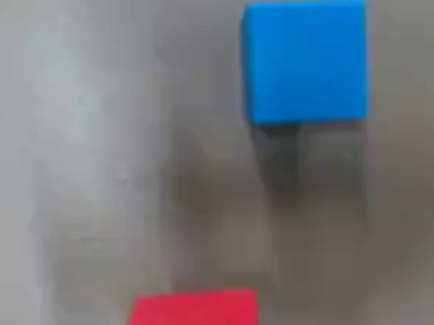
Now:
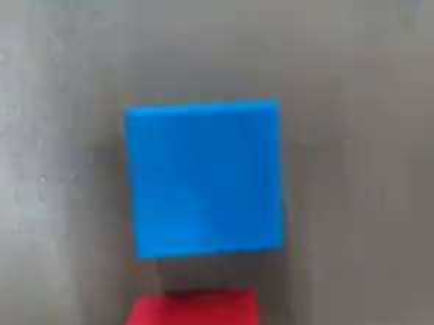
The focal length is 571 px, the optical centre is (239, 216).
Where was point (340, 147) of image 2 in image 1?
[409, 57]
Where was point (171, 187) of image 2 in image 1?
[285, 65]
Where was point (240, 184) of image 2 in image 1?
[338, 64]
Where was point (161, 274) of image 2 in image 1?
[262, 162]
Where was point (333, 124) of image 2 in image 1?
[403, 38]
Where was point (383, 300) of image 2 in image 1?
out of view
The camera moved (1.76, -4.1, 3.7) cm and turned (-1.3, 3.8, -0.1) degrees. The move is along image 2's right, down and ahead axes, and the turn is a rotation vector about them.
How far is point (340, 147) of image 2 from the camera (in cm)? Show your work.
Match in image 1: (409, 57)
Lens distortion: small
With the camera's turn undone = (409, 57) rotated by (1.3, -3.8, 0.1) degrees = (370, 46)
Disparity in y = 46 − 147 = -101 px
Pixels from centre = 46 − 216 = -170 px
Depth = (focal length × move down − pixels from centre × move ahead) / disparity = (571 × (-4.1) − (-170) × 3.7) / (-101) = (-2341.1 − (-629)) / (-101) = -1712.1 / (-101) = 17.0 cm
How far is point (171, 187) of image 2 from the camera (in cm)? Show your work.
Match in image 1: (285, 65)
Lens distortion: small
With the camera's turn undone = (285, 65) rotated by (1.3, -3.8, 0.1) degrees = (247, 52)
Disparity in y = 52 − 187 = -135 px
Pixels from centre = 52 − 216 = -164 px
Depth = (focal length × move down − pixels from centre × move ahead) / disparity = (571 × (-4.1) − (-164) × 3.7) / (-135) = (-2341.1 − (-606.8)) / (-135) = -1734.3 / (-135) = 12.8 cm
